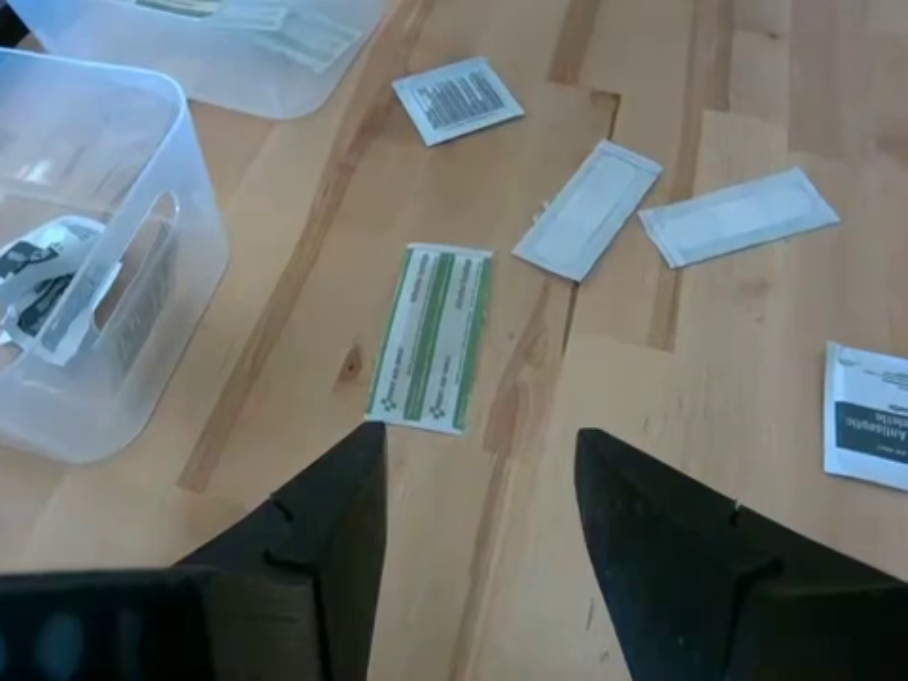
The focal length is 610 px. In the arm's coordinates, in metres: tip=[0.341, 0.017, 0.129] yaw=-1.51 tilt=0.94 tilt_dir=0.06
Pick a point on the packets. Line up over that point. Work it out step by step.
Packets: at (893, 424)
Going straight down, the gripper lands at: (461, 598)
Error right in the picture ≈ 0.169 m
Error up in the picture ≈ 0.062 m
Picture right, in the arm's axes = (cos(yaw), sin(yaw)) = (cos(-1.51), sin(-1.51)) = (0.061, -0.998)
Picture up, in the arm's axes = (-sin(yaw), cos(yaw)) = (0.998, 0.061)
Move = error right × picture right + error up × picture up = 0.169 × (0.061, -0.998) + 0.062 × (0.998, 0.061) = (0.072, -0.165) m
Target = tip + move = (0.341, 0.017) + (0.072, -0.165) = (0.413, -0.148) m
Length of the move = √(0.072² + (-0.165)²) = 0.180 m
Lined up before the move (within 0.02 m)? 0.180 ≥ 0.02, so no
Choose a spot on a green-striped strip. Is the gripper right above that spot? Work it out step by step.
Green-striped strip: at (432, 339)
Going straight down, the gripper lands at: (461, 598)
Error right in the picture ≈ -0.011 m
Error up in the picture ≈ 0.103 m
Picture right, in the arm's axes = (cos(yaw), sin(yaw)) = (cos(-1.51), sin(-1.51)) = (0.061, -0.998)
Picture up, in the arm's axes = (-sin(yaw), cos(yaw)) = (0.998, 0.061)
Move = error right × picture right + error up × picture up = -0.011 × (0.061, -0.998) + 0.103 × (0.998, 0.061) = (0.102, 0.017) m
Target = tip + move = (0.341, 0.017) + (0.102, 0.017) = (0.443, 0.034) m
Length of the move = √(0.102² + 0.017²) = 0.103 m
Lined up (within 0.02 m)? 0.103 ≥ 0.02, so no
